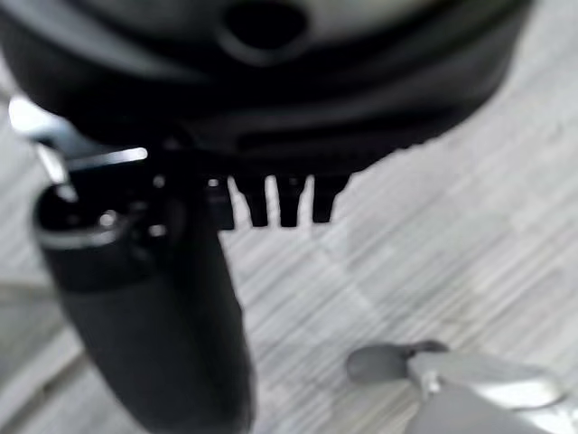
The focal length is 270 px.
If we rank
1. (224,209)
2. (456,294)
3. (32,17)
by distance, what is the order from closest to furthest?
(32,17) < (224,209) < (456,294)

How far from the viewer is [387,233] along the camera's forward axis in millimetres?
572

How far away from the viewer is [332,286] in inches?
23.11

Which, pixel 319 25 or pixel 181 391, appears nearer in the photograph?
pixel 319 25

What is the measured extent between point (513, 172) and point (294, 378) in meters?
0.613

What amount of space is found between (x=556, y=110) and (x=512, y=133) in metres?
0.093

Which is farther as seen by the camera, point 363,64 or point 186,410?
point 186,410

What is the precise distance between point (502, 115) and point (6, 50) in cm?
72.9

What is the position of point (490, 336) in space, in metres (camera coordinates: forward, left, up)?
(0.514, -0.383, -0.209)

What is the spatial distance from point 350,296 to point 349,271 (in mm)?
51

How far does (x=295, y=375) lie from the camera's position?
589 millimetres

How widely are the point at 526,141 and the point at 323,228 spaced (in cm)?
43.5

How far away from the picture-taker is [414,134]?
62 mm

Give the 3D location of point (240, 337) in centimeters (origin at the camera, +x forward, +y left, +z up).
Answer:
(9.3, 1.6, -3.8)

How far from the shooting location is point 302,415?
1.896ft

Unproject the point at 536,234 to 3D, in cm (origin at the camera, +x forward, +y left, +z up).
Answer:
(51.5, -47.0, -1.6)

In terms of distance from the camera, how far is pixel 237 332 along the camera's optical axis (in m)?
0.092

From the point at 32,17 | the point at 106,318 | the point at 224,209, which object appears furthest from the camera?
the point at 224,209

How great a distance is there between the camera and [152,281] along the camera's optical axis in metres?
0.065

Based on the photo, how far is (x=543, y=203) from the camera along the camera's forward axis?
518 mm

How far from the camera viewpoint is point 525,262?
51.4 centimetres

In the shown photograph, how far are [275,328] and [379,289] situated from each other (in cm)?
24.4
